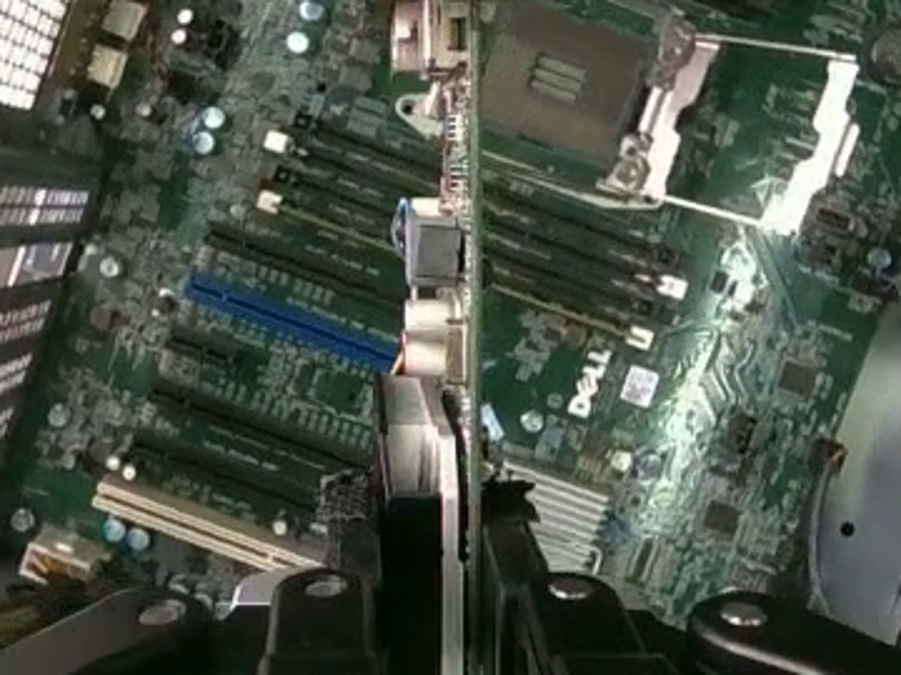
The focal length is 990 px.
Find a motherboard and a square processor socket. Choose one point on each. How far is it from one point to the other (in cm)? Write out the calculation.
Motherboard: at (717, 108), depth ~ 35.7 cm
Square processor socket: at (561, 88), depth ~ 35.7 cm
Gap in the image plane ~ 5.7 cm
Depth gap = 35.7 - 35.7 = 0.0 cm
Distance = sqrt(gap in the image plane**2 + depth gap**2) = sqrt(5.7**2 + 0.0**2) = 5.7 cm
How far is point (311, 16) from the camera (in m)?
0.350
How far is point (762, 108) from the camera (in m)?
0.357
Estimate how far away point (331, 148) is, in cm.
35.6
